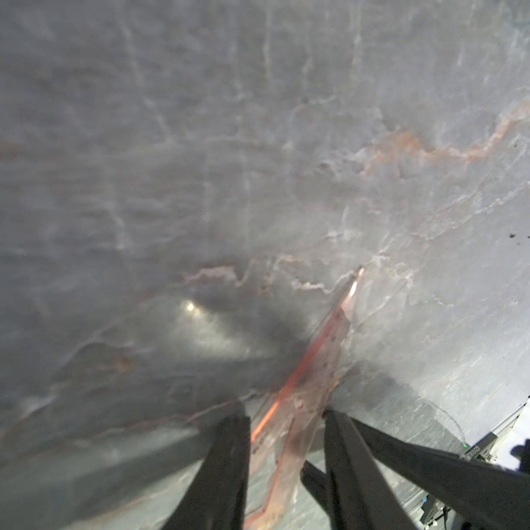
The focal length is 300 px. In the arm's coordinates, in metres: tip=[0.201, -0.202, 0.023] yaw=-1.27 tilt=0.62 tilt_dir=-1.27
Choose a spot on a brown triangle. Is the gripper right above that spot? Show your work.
Brown triangle: pixel (318, 363)
Where the gripper would land: (266, 410)
Offset right in the image ~ 0.022 m
Offset up in the image ~ 0.008 m
Image right, in the arm's axes = (cos(yaw), sin(yaw)) = (cos(-1.27), sin(-1.27)) = (0.296, -0.955)
Image up, in the arm's axes = (-sin(yaw), cos(yaw)) = (0.955, 0.296)
Move = offset right * image right + offset up * image up = 0.022 * (0.296, -0.955) + 0.008 * (0.955, 0.296) = (0.014, -0.019) m
Target = tip + move = (0.201, -0.202) + (0.014, -0.019) = (0.215, -0.221) m
Distance to move = sqrt(0.014**2 + (-0.019)**2) = 0.024 m
Lined up (within 0.02 m)? 0.024 >= 0.02, so no
